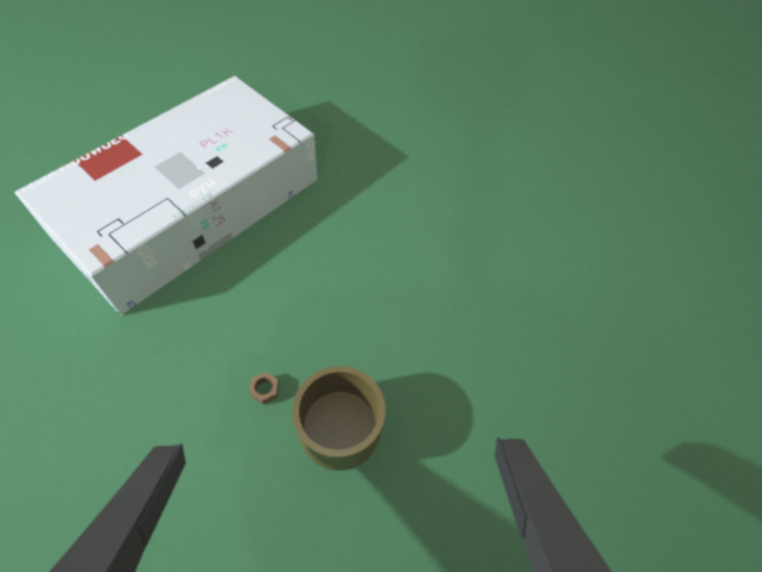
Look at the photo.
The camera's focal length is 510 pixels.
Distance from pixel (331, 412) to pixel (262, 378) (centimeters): 2.9 cm
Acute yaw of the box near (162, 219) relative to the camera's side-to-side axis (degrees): 47°
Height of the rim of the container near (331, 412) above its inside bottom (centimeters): 1.8 cm
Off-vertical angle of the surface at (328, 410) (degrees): 90°
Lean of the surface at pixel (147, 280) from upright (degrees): 0°
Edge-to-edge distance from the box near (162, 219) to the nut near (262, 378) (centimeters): 6.0 cm
